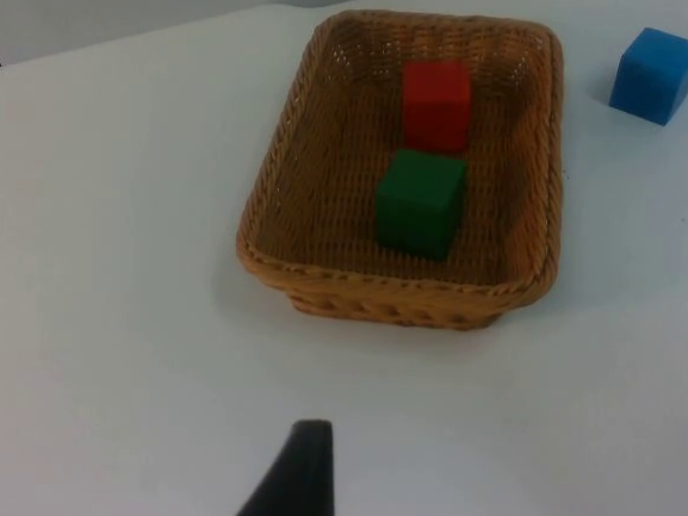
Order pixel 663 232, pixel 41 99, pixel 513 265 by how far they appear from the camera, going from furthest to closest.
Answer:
pixel 41 99 > pixel 663 232 > pixel 513 265

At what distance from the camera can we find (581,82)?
63.8cm

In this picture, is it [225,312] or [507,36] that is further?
[507,36]

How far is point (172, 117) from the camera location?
24.90 inches

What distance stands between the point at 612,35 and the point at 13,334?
22.27 inches

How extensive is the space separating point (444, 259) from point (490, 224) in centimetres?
4.9

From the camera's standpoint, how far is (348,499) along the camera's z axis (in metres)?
0.404

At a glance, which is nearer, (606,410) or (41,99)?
(606,410)

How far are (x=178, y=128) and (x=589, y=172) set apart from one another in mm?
336

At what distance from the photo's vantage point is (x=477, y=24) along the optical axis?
0.590m

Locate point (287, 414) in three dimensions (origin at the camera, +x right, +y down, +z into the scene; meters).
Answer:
(-0.034, 0.094, 0.441)

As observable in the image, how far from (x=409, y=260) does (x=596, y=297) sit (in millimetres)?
126

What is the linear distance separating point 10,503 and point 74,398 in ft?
0.227

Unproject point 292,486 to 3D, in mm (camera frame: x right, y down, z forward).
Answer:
(-6, 28, 90)

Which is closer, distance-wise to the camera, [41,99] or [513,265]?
[513,265]

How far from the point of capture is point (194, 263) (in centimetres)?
52.2

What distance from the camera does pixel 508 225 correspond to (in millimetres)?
504

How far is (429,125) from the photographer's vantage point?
0.551 m

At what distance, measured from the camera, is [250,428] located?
43.5 centimetres

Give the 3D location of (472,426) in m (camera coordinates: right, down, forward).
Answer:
(0.076, 0.099, 0.430)

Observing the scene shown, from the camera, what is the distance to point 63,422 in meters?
0.444

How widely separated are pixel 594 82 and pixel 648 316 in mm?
249

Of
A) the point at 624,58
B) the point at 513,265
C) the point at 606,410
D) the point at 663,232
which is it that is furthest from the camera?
the point at 624,58
